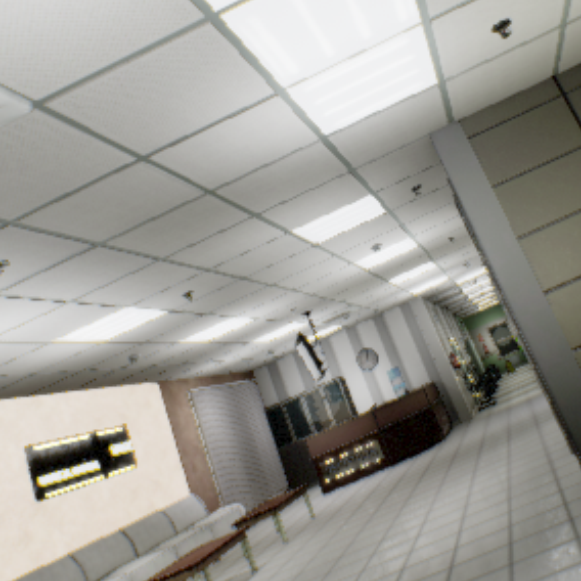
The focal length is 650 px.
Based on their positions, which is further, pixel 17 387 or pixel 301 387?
pixel 301 387

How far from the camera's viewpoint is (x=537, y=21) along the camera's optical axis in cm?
422

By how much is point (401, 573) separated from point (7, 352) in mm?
4664

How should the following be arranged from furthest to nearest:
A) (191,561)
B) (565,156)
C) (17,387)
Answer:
(17,387) → (191,561) → (565,156)

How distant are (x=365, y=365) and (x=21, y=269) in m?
13.2

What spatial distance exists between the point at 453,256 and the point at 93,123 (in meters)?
10.4

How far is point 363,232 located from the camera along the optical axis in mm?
8306

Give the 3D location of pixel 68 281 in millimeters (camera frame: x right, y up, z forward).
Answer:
(-1910, 138, 6095)

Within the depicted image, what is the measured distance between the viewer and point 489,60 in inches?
181

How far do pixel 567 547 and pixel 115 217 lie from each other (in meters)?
3.94

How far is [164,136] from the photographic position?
4073mm

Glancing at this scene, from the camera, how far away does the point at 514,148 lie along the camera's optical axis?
5441 millimetres

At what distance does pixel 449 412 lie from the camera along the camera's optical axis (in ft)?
56.1

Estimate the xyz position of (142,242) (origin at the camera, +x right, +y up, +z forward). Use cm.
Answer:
(-124, 45, 579)

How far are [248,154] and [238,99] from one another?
86 centimetres

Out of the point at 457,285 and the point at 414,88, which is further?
the point at 457,285

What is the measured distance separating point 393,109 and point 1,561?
24.6ft

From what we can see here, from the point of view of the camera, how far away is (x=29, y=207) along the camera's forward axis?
4.42m

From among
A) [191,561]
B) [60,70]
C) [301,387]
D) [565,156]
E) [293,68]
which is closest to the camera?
[60,70]

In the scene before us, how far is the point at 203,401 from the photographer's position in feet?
49.7

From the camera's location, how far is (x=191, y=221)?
5.73 metres

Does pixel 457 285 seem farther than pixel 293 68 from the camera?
Yes

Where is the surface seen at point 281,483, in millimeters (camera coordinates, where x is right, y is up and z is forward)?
(-101, -4577, 17314)
